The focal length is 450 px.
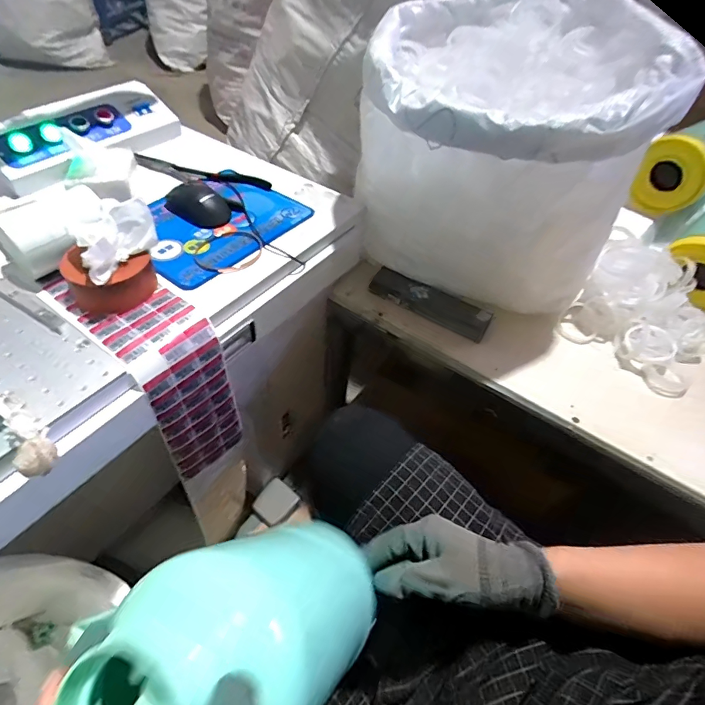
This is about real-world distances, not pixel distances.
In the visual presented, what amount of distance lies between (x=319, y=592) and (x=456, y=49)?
0.651m

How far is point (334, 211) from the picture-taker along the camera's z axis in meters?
0.700

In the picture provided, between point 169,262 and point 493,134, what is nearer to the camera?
point 493,134

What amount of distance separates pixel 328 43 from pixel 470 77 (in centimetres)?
34.6

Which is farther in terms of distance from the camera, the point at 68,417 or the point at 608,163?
the point at 608,163

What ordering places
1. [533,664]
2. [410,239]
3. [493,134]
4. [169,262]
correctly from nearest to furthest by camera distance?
[533,664], [493,134], [169,262], [410,239]

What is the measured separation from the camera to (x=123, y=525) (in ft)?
3.099

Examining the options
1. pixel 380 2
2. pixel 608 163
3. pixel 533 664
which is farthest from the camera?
pixel 380 2

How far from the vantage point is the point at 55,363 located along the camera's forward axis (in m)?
0.445

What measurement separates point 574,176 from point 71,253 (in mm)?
585

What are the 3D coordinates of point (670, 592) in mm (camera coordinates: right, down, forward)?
(259, 196, 378)

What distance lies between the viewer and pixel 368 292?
732 millimetres

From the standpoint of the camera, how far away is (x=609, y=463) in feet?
2.008

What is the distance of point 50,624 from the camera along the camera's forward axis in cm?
71.0

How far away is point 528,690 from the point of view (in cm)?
38.5

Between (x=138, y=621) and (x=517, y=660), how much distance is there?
347 millimetres

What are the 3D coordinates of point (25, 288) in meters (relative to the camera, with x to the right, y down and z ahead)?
(-0.394, -0.077, 0.518)

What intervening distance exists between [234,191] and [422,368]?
41.6cm

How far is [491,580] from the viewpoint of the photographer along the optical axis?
1.236ft

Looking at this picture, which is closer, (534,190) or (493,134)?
(493,134)

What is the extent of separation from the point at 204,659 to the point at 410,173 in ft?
1.711

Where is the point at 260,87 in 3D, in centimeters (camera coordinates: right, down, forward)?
(-20.3, -58.1, 96.4)

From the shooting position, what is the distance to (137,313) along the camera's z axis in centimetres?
50.9
